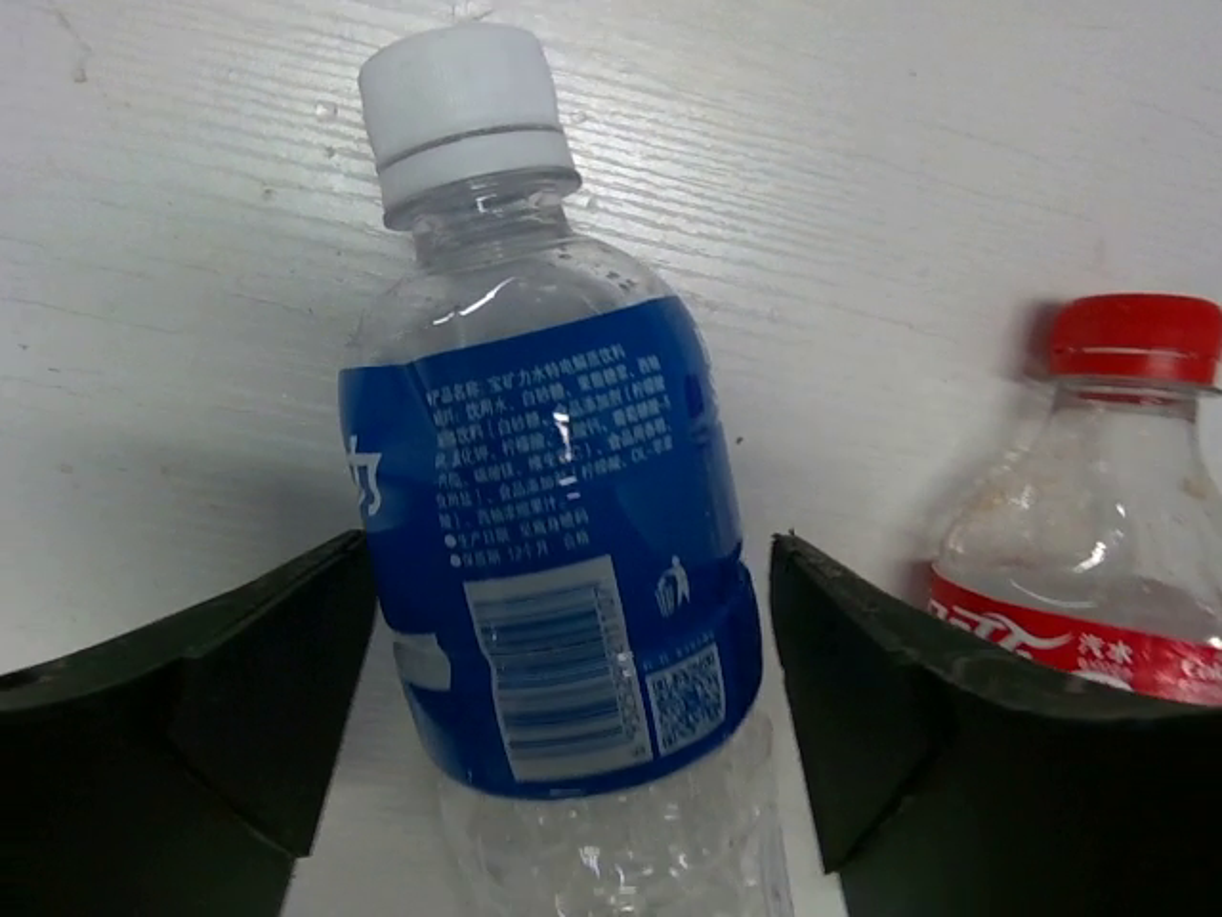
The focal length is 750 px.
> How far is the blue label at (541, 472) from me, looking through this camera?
9.7cm from the camera.
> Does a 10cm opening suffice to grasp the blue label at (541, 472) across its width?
Yes
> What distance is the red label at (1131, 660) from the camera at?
Estimated at 13.5cm.
